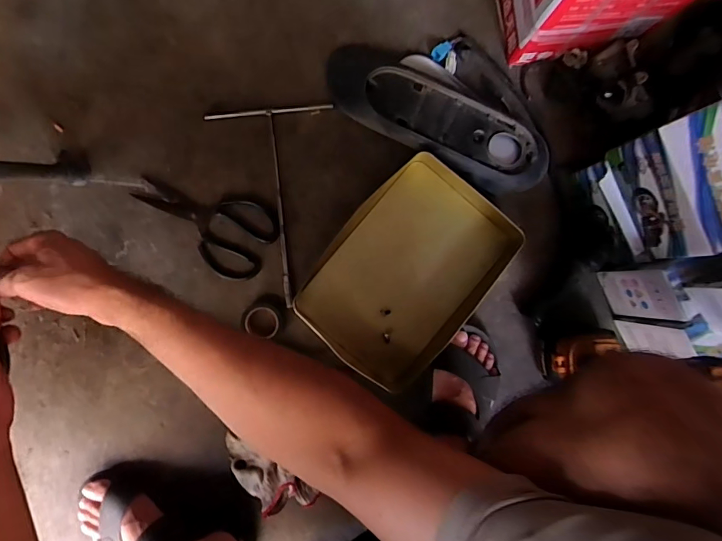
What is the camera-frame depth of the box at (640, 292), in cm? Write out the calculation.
Edge pixels: (597, 273), (696, 313)
Actual size across the view ≈ 15.4 cm
Apparent size = sqrt((696 - 597)^2 + (313 - 273)^2) = 107 px
Focal length ≈ 430 px
Distance = focal length * actual size / apparent size = 430 * 15.4 / 107 = 61.9 cm
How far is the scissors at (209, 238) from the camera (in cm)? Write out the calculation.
Edge pixels: (143, 175), (254, 277)
Actual size across the view ≈ 22.8 cm
Apparent size = sqrt((254 - 143)^2 + (277 - 175)^2) = 151 px
Distance = focal length * actual size / apparent size = 430 * 22.8 / 151 = 64.9 cm
